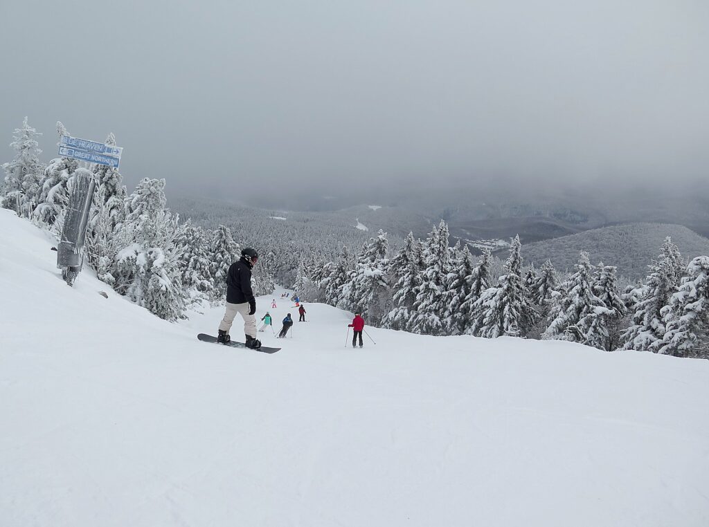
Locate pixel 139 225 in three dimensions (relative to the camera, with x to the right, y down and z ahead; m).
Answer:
(-11.60, -2.04, 18.84)

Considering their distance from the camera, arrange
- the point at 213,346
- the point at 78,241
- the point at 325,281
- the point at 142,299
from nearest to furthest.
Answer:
the point at 213,346
the point at 78,241
the point at 142,299
the point at 325,281

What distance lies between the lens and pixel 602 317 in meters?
25.2

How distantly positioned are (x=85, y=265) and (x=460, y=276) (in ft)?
90.2

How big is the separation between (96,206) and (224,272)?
3165cm

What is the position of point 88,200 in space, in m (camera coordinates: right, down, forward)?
(-7.90, -1.86, 10.36)

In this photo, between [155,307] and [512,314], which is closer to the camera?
[155,307]

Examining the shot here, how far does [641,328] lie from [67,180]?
1699 inches

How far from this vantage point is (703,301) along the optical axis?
18875 mm

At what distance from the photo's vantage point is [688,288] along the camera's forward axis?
1958cm

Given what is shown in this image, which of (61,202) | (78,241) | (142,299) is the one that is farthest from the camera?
(61,202)

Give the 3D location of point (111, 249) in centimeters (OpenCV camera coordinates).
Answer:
(-1175, -69, 1686)

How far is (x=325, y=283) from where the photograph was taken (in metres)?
57.1

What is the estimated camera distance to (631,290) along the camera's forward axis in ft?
99.0

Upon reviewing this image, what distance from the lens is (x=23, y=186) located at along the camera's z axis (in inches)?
1254

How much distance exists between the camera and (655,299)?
2322 centimetres

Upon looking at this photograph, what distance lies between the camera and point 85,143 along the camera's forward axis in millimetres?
9773

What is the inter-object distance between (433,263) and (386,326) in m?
7.65

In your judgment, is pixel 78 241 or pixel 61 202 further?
pixel 61 202

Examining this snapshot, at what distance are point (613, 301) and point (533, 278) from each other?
31.9ft

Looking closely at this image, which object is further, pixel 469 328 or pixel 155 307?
pixel 469 328

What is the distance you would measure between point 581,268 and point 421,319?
12.9 m

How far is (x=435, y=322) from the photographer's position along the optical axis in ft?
102
